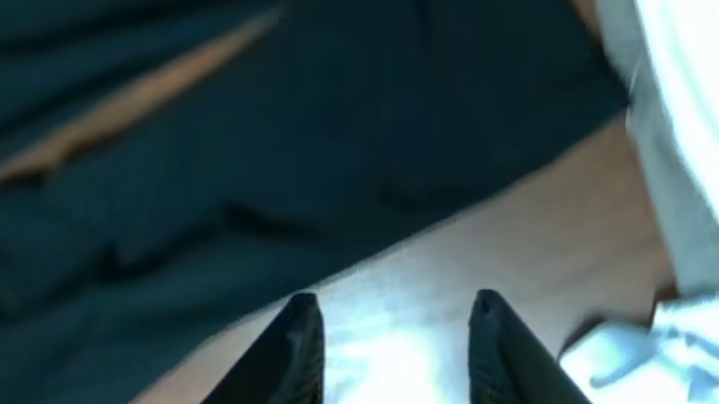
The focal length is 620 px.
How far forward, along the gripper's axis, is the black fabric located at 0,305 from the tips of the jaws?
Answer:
~214 millimeters
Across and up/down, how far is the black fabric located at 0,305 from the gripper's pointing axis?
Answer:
left by 238 millimeters; down by 187 millimeters
